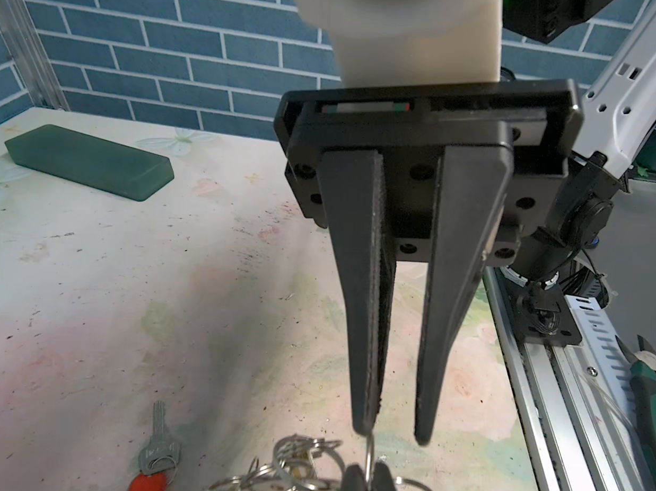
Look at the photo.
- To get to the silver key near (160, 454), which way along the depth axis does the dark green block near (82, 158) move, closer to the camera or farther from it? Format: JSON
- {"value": "closer"}
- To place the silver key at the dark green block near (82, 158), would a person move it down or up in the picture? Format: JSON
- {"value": "up"}
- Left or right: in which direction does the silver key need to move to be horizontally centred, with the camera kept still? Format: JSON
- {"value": "right"}
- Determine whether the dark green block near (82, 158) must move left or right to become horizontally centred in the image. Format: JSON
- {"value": "right"}
